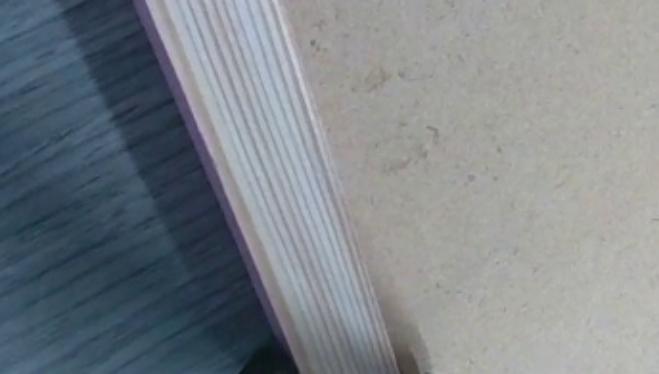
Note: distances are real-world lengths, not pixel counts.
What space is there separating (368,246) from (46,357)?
5.6cm

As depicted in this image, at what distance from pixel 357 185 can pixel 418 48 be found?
0.080 feet

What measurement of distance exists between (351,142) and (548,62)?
3.7cm

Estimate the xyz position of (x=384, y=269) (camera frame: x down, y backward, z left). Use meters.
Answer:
(0.015, -0.149, -0.010)

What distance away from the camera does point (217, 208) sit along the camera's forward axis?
0.439ft

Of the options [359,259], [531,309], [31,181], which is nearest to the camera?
[31,181]

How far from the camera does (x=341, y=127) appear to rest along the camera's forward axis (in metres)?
0.135

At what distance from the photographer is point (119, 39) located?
119 mm

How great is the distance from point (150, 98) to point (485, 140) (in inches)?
2.27

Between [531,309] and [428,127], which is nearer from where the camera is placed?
[428,127]

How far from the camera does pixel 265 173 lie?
13.0 cm

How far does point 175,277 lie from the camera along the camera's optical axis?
0.136 metres

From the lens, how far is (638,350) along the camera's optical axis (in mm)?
183

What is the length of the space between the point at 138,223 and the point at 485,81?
0.061 m

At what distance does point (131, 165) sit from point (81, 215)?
1.1cm

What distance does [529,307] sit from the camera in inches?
6.52

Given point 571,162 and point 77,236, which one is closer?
point 77,236

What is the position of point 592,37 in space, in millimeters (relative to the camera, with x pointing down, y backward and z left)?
(-26, -144, -46)

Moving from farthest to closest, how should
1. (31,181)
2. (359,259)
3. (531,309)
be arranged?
(531,309) → (359,259) → (31,181)

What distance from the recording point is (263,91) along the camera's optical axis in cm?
12.5

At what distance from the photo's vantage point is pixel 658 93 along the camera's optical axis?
0.154 meters

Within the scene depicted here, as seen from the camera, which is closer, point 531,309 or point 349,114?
point 349,114

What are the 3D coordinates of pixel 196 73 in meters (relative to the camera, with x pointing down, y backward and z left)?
(-0.016, -0.121, 0.018)
